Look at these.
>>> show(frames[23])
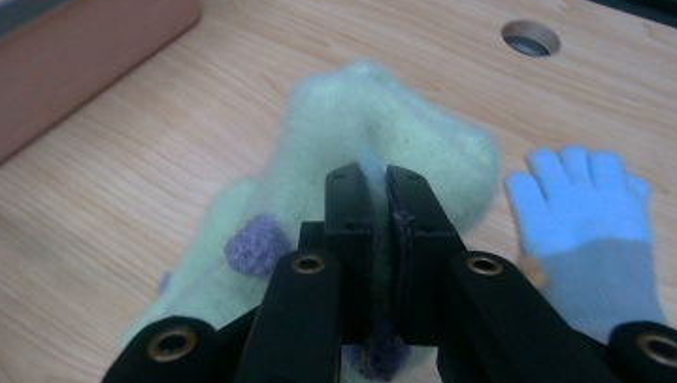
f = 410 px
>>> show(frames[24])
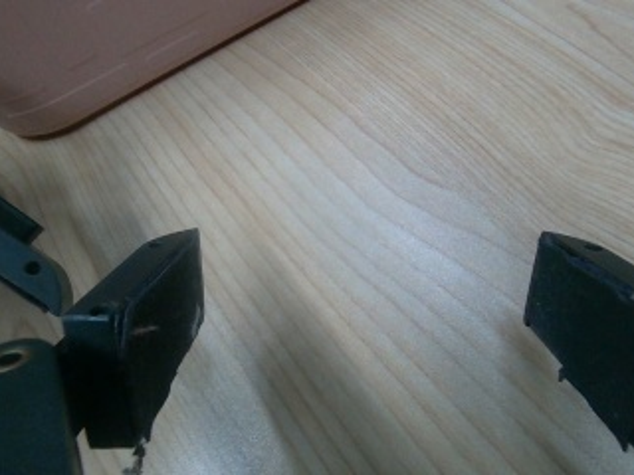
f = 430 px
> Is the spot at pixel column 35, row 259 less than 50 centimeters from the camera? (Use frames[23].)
yep
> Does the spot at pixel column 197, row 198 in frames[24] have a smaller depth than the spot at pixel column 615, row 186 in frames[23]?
yep
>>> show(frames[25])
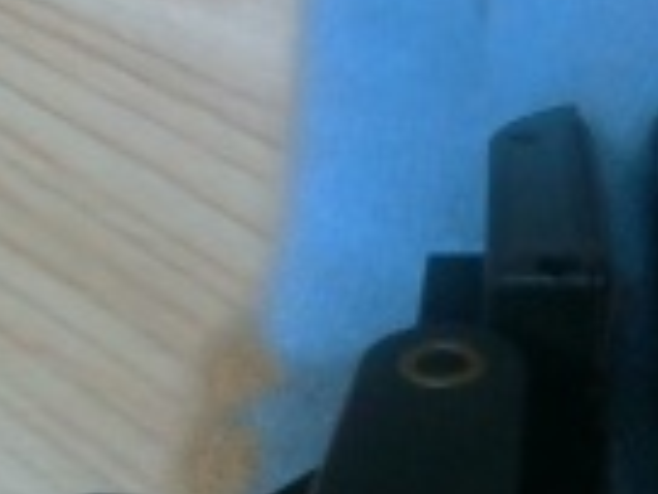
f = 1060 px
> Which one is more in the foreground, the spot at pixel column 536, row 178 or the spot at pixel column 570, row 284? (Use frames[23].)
the spot at pixel column 570, row 284
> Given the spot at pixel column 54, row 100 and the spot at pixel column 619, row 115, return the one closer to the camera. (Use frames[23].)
the spot at pixel column 54, row 100
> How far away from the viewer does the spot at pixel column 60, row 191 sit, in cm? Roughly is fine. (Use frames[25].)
12 centimeters
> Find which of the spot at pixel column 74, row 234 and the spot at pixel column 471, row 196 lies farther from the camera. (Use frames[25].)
the spot at pixel column 74, row 234
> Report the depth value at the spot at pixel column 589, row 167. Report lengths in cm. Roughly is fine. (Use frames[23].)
27 centimeters
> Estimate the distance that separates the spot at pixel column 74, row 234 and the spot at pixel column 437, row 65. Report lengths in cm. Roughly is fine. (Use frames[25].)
5 centimeters
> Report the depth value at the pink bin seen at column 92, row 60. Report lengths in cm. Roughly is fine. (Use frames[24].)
16 centimeters
